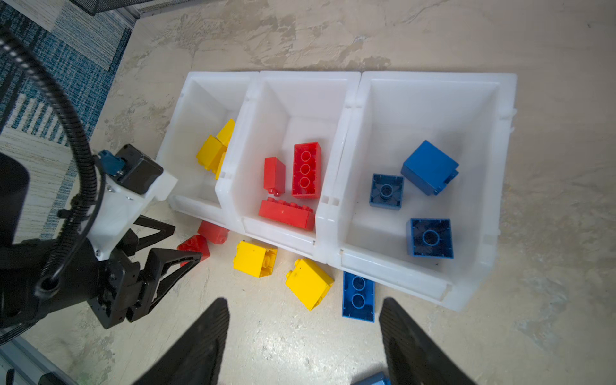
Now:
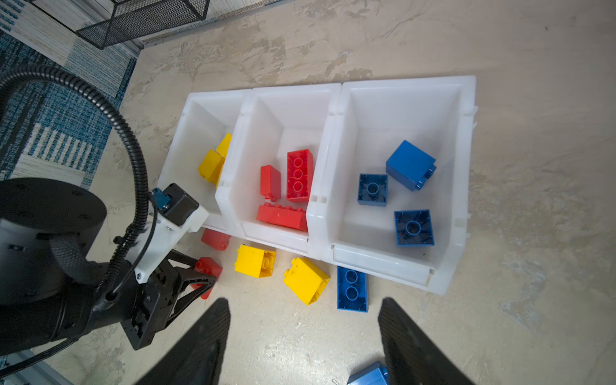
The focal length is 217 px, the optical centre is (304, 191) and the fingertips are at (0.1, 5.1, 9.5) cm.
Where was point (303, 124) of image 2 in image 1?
[313, 114]
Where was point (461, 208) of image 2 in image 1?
[491, 223]
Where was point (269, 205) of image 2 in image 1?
[273, 201]
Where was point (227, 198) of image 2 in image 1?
[228, 191]
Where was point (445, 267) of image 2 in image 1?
[465, 283]
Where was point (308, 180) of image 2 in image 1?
[316, 176]
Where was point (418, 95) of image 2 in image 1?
[448, 92]
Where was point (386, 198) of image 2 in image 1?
[400, 202]
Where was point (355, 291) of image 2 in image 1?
[362, 299]
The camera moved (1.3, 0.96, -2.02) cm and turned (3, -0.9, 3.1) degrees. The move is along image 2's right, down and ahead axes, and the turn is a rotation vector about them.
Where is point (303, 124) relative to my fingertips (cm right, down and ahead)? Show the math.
Same point in image 1: (313, 114)
Lens distortion: small
Without the rotation = (313, 114) rotated by (-3, 0.9, -3.1) degrees = (312, 126)
Parallax in x = 312 - 303 = 9 px, too small to triangulate
Depth by eye ~ 31.9 cm
Right of the camera ~ -0.1 cm
Down from the camera ~ -9.1 cm
From the fingertips = (right, down, depth) - fingertips = (-0.1, -9.1, 31.9) - (0.1, 5.1, 9.5) = (-0.2, -14.2, 22.4) cm
Is that point where the fingertips would close? no
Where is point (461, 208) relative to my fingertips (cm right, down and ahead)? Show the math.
Same point in image 1: (491, 223)
Lens distortion: small
Without the rotation = (491, 223) rotated by (-3, 0.9, -3.1) degrees = (500, 225)
Parallax in x = 500 - 461 = 39 px
Pixels from centre = 500 - 304 = 196 px
Depth = (focal length * move right - pixels from centre * move ahead) / parallax = (217 * 1.3 - 196 * (-2.02)) / 39 = (282.1 - (-395.92)) / 39 = 678.02 / 39 = 17.4 cm
Right of the camera = (x - centre x) * depth / focal length = (461 - 304) * 17.4 / 217 = 12.6 cm
Down from the camera = (y - centre y) * depth / focal length = (208 - 191) * 17.4 / 217 = 1.4 cm
From the fingertips = (right, down, depth) - fingertips = (12.6, 1.4, 17.4) - (0.1, 5.1, 9.5) = (12.5, -3.7, 7.9) cm
Is that point where the fingertips would close? no
